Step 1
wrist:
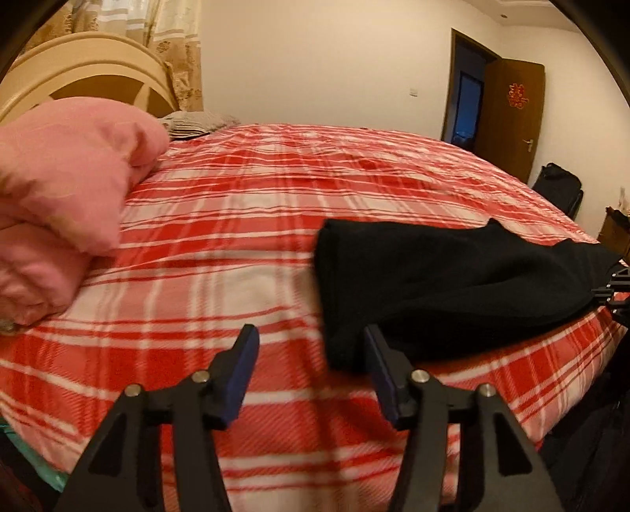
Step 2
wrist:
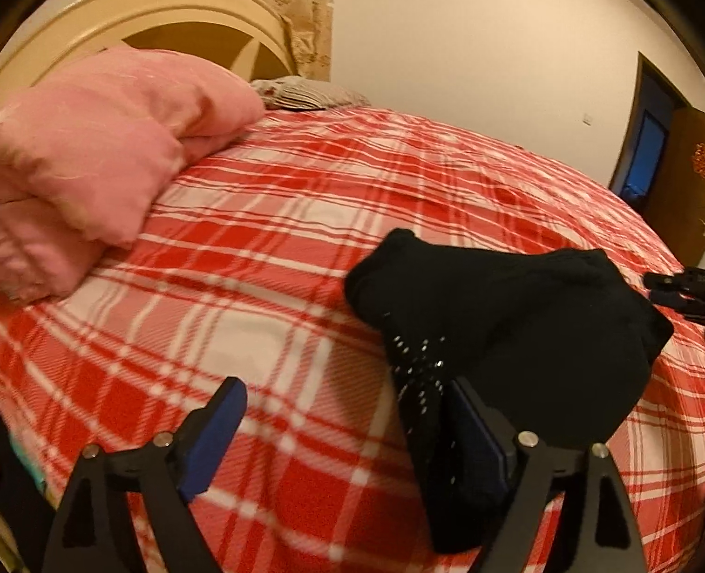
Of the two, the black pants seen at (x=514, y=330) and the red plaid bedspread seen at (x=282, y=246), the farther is the red plaid bedspread.
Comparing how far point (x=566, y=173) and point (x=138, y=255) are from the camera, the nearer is point (x=138, y=255).
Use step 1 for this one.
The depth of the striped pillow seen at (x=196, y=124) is 0.802 meters.
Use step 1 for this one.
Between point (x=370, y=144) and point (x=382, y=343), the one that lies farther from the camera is point (x=370, y=144).
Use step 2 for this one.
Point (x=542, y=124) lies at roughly 1.593 meters from the camera.
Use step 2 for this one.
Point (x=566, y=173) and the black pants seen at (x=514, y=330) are 1.312 meters apart.
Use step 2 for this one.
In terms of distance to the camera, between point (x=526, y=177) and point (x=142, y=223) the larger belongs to point (x=526, y=177).
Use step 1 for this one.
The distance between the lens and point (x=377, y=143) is 0.801 meters.
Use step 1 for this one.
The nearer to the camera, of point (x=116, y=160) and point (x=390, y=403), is point (x=390, y=403).
